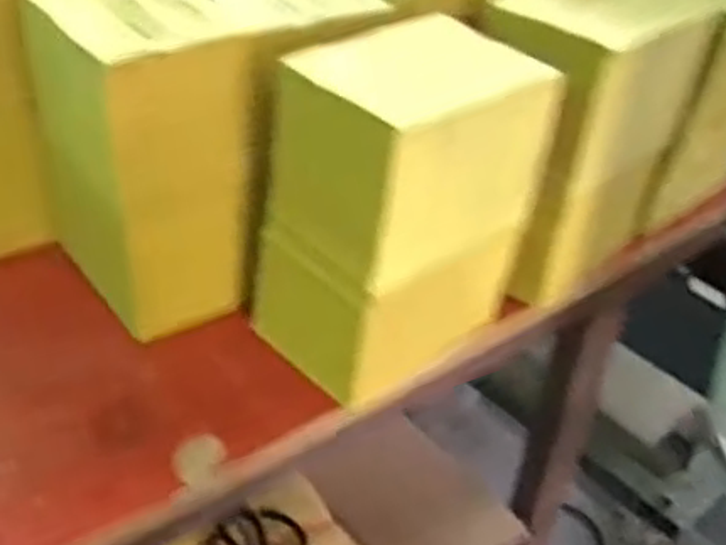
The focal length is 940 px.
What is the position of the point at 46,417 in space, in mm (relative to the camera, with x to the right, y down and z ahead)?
(-225, 103, 660)

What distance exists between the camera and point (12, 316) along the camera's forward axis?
29.36 inches

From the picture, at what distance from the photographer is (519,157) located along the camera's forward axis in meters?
0.656

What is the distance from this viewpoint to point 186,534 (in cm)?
94.0

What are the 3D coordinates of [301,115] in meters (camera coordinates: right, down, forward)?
(-0.041, -0.104, 0.618)

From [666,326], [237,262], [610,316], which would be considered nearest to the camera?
[237,262]

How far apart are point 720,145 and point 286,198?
1.436ft

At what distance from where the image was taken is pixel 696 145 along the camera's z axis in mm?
843

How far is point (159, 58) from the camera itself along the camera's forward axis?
0.626m

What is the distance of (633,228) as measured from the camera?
86.2 centimetres

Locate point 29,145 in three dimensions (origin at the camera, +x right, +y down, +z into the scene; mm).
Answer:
(-278, -106, 772)

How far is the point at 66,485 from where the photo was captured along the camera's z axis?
620mm

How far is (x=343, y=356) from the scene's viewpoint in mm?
677

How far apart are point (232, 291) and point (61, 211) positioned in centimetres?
17.1

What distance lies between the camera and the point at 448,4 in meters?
0.741

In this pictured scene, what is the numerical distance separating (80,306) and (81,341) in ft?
0.148

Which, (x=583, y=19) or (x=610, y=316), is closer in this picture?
(x=583, y=19)

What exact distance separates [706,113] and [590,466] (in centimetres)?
89.3

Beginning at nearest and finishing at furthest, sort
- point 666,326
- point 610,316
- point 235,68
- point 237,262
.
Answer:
point 235,68 < point 237,262 < point 610,316 < point 666,326

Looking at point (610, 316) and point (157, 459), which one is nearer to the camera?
point (157, 459)

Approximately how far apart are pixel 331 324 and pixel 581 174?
0.233 m

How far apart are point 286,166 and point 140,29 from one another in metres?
0.144

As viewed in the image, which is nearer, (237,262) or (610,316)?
(237,262)
